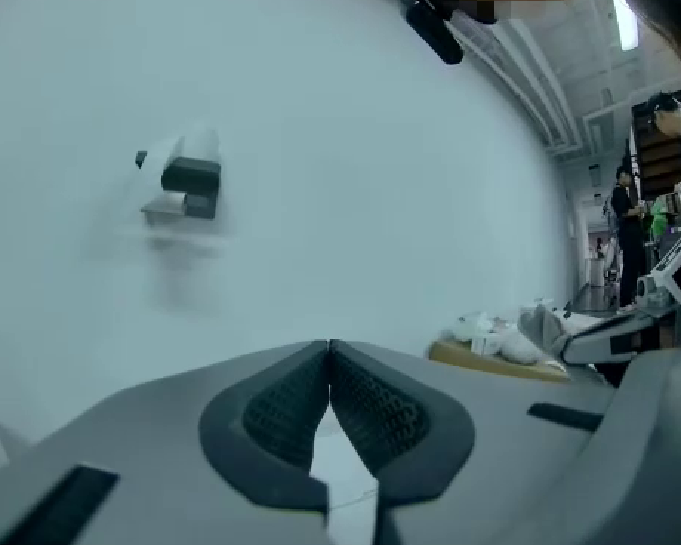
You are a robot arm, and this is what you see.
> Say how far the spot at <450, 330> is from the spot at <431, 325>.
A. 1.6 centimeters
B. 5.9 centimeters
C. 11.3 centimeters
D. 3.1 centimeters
C
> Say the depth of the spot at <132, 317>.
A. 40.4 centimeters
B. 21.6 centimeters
A
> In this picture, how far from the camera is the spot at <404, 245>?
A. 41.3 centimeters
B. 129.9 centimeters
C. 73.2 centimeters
C
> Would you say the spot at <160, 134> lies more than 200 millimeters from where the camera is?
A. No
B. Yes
B
